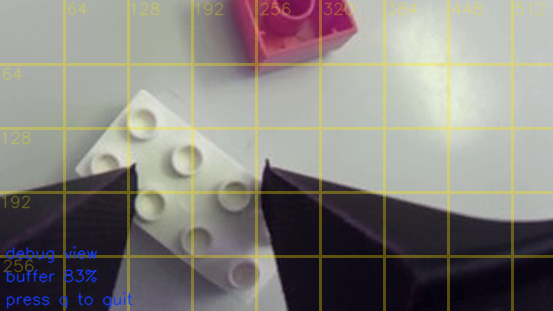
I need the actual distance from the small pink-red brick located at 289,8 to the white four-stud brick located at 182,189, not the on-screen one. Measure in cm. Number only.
6.4
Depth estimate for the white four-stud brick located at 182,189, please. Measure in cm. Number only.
11.9
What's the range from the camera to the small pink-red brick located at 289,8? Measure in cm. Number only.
12.7
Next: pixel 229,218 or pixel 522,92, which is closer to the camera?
pixel 229,218
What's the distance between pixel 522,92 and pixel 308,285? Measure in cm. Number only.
13.0
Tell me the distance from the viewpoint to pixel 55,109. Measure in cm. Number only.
12.4
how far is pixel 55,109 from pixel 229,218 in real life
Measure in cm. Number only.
6.6
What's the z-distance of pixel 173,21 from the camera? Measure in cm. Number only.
13.2
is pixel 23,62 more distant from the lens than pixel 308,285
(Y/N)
Y.
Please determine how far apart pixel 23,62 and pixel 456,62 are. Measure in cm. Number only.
15.8
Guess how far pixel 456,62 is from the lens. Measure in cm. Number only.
15.1
